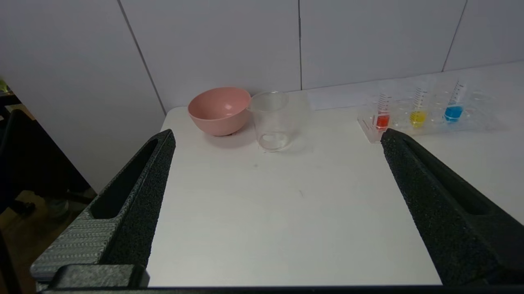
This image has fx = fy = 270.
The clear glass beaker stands 54 millimetres high.
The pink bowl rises 67 millimetres from the table.
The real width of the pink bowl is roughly 138 millimetres.
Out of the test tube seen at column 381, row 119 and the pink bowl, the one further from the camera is the pink bowl.
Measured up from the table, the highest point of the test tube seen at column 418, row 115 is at 81 millimetres.
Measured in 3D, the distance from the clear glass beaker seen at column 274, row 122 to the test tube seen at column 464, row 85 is 368 millimetres.
